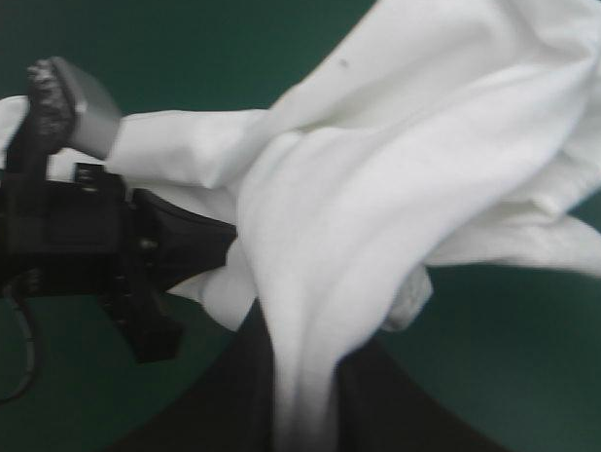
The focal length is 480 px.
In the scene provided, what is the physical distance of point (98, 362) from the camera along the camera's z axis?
394mm

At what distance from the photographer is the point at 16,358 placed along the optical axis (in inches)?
17.65

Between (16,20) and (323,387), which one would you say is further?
(16,20)

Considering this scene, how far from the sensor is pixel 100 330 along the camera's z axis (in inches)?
15.64

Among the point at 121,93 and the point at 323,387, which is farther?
the point at 121,93

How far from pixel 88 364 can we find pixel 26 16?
0.375m

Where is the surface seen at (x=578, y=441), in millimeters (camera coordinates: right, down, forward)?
(128, 99, 229)

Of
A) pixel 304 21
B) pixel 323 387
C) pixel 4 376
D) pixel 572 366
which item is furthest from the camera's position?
pixel 4 376

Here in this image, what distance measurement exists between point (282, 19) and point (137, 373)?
11.14 inches

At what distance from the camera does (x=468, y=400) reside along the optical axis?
255 mm

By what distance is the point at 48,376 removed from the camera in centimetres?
42.3

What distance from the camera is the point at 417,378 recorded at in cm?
26.7

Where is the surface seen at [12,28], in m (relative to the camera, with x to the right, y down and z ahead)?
(-0.316, -0.216, 0.522)

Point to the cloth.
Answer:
(396,169)

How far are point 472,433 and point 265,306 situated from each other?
0.049 m

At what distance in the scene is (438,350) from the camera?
26.5 centimetres

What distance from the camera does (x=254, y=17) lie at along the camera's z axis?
0.352 m

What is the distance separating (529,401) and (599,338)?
45 mm
